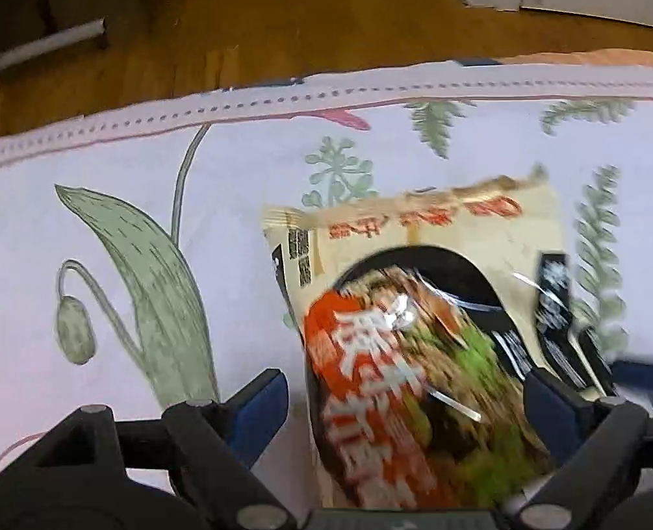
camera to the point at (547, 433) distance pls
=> 11.6 centimeters
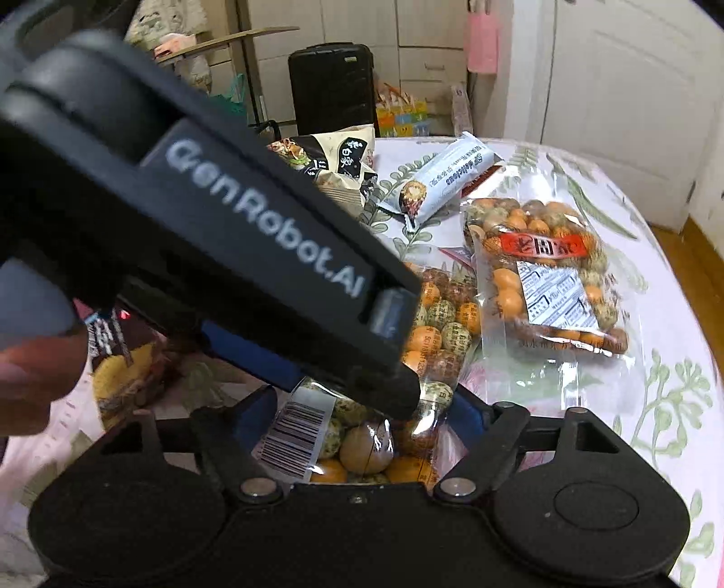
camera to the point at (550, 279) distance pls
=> 16.0 centimeters
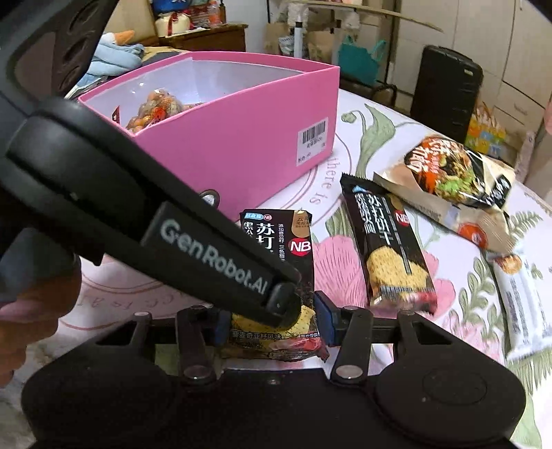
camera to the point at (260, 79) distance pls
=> 28.8 centimeters
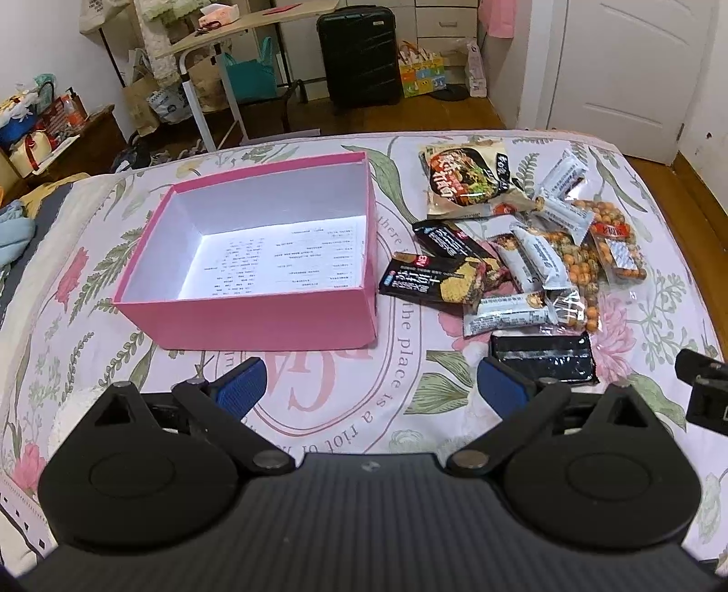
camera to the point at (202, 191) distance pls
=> 42.4 centimeters
